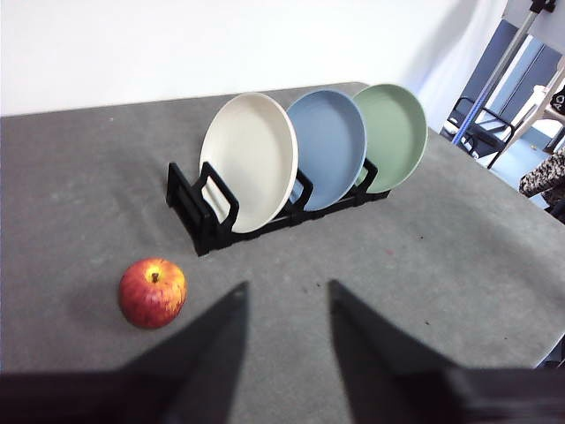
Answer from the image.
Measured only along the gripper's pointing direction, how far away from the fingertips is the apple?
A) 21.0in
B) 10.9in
B)
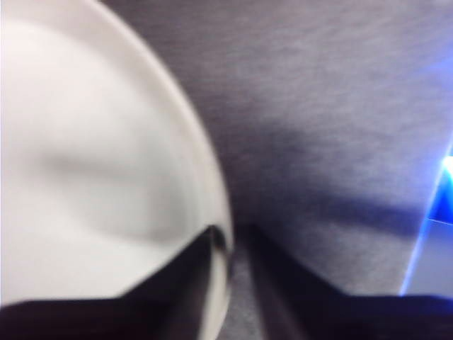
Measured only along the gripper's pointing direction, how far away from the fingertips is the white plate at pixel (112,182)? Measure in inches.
0.6in
